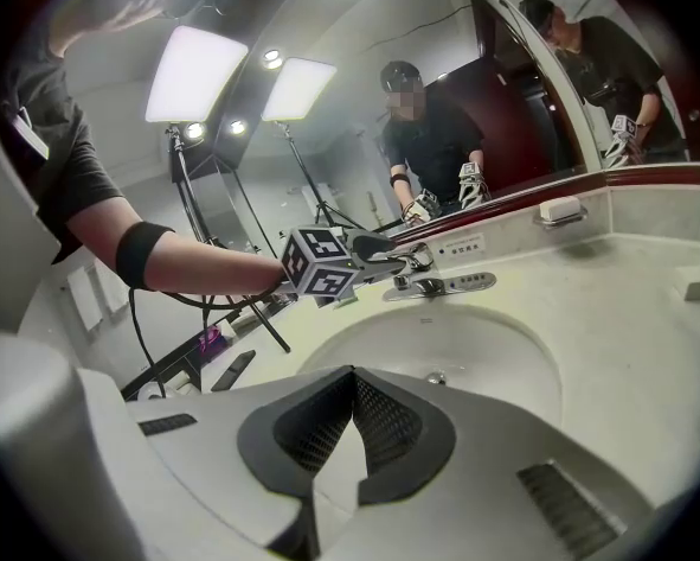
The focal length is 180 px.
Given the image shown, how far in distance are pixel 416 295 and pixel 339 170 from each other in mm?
2039

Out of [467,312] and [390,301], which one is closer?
[467,312]

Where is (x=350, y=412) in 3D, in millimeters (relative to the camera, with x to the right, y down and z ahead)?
(0, 85, 100)

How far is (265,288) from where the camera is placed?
0.272 m

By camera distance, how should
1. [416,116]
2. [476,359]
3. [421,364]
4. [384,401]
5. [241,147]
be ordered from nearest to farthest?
1. [384,401]
2. [476,359]
3. [421,364]
4. [416,116]
5. [241,147]

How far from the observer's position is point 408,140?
841 millimetres

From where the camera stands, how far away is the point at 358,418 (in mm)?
96

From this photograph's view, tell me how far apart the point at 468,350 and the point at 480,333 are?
0.173ft

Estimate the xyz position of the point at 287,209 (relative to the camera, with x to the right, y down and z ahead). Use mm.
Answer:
(-596, -668, 1566)

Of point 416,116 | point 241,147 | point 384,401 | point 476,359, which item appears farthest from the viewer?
point 241,147

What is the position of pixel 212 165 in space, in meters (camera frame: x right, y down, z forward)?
(-1.024, -0.840, 0.991)

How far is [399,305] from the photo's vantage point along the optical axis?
0.401 metres

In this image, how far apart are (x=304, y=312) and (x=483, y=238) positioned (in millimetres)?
626

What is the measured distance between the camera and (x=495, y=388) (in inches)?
8.29

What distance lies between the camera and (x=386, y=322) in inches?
15.88

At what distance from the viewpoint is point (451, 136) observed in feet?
2.332

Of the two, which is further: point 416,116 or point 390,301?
point 416,116

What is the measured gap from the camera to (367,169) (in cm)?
176.5

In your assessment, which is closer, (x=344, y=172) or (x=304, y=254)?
(x=304, y=254)

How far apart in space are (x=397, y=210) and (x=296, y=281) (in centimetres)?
199.1

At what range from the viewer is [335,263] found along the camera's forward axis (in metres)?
0.209

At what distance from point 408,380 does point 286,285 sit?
0.238 meters

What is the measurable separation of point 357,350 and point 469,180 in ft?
2.493
